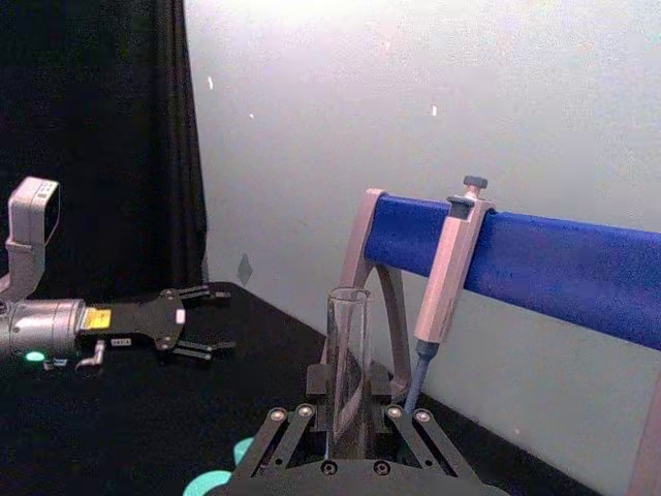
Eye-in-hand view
the point at (217, 353) further from lens than the point at (391, 18)
True or false? -> false
Is the separation between the point at (137, 130) and the camera under 2000 mm? True or false? -> true
Work out how far the point at (528, 141) is from the camera's viewpoint. Measure in millimeters. -> 399
Can you tell how far the point at (164, 250) is from the camera? Measure in millimeters. -> 1023
